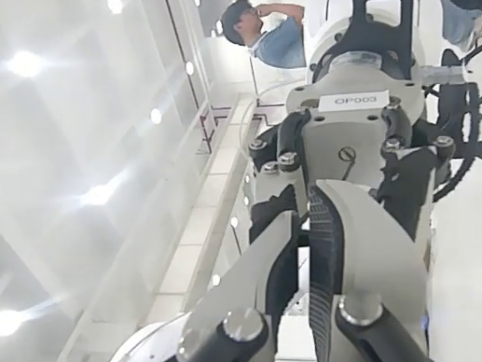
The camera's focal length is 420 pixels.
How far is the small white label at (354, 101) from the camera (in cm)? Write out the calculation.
True size ≈ 3.6 cm
Endpoints: (318, 104), (389, 99)
Apparent size = √((389 − 318)² + (104 − 99)²) = 71 px
Distance from the camera = focal length × true size ÷ apparent size = 420 × 3.6 ÷ 71 = 21.3 cm
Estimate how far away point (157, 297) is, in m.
5.53
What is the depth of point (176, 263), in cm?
585.1
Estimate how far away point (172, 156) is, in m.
6.17
